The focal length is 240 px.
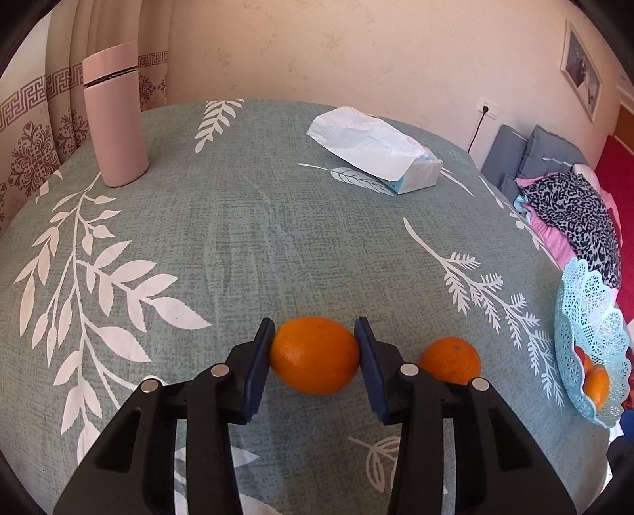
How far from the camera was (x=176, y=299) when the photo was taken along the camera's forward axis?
0.444 ft

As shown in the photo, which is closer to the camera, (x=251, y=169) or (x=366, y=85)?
(x=251, y=169)

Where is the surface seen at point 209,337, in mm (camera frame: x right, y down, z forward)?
(-60, 44, 126)

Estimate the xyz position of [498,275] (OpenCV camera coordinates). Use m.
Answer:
(0.197, 0.015, 0.207)

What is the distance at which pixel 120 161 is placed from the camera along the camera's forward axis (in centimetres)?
18.6

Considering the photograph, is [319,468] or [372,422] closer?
[319,468]

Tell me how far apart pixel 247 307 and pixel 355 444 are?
0.334 ft

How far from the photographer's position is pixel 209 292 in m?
0.144

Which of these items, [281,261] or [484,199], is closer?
[281,261]

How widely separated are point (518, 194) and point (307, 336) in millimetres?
1553

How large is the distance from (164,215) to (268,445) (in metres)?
0.187

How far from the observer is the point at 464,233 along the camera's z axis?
9.49 inches

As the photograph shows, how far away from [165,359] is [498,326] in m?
0.250

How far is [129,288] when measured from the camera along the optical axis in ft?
0.428

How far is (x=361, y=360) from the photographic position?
0.331ft

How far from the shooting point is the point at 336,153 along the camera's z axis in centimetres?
25.1

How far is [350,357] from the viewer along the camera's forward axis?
9.8 centimetres

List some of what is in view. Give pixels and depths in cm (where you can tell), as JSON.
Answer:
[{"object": "leaf-print green tablecloth", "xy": [238, 238], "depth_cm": 17.7}, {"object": "tissue box", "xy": [380, 155], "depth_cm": 23.1}, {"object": "pink bottle", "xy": [115, 119]}, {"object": "smaller orange", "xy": [450, 361], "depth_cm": 11.0}]
